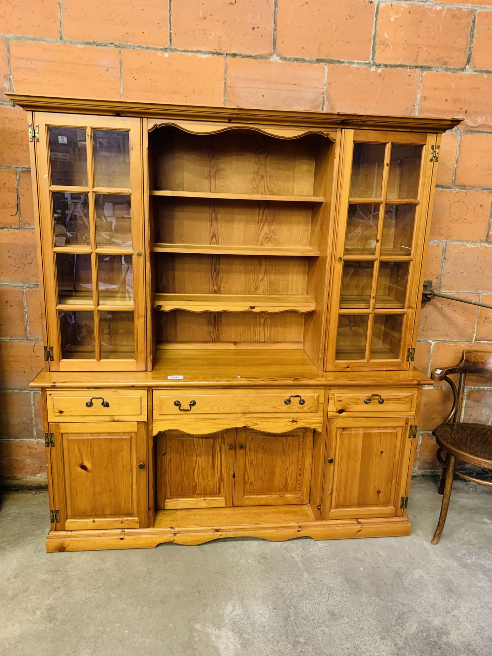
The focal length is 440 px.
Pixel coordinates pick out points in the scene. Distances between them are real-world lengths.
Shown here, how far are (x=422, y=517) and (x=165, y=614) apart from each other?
58.7 inches

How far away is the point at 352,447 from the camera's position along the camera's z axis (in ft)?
7.33

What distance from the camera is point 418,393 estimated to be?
2215mm

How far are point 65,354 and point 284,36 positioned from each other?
6.35 ft

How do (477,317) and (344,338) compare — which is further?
(477,317)

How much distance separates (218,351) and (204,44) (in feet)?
5.17

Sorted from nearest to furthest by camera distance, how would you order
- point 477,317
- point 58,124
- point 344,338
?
1. point 58,124
2. point 344,338
3. point 477,317

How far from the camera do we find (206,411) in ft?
6.93

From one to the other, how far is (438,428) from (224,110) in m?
1.94

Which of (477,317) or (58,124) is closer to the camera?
(58,124)

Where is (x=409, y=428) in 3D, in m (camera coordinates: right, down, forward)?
(0.83, 0.51, 2.25)

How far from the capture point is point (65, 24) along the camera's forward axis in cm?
217

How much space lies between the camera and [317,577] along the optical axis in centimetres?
204

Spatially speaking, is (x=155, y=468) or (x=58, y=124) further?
(x=155, y=468)

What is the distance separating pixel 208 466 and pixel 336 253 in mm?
1274

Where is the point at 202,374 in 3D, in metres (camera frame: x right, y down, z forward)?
(-0.21, 0.22, 2.14)

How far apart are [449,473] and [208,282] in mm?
1592

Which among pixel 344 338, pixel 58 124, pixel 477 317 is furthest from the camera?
pixel 477 317

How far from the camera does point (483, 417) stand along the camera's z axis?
2.84 metres

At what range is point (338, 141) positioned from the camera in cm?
202

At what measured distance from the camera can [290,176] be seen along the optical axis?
238 cm

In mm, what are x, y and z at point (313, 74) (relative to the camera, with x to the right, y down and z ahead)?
(353, -1334, 2338)

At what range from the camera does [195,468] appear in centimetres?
234
